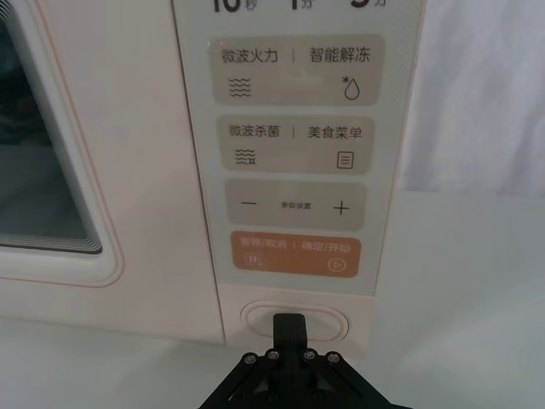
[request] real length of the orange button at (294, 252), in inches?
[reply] Best guess, 2.3 in.
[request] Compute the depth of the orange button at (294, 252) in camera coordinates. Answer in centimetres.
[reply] Maybe 15.3 cm.
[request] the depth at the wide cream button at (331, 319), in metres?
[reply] Close to 0.174 m.
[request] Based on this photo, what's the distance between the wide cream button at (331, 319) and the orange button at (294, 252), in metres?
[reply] That's roughly 0.048 m.
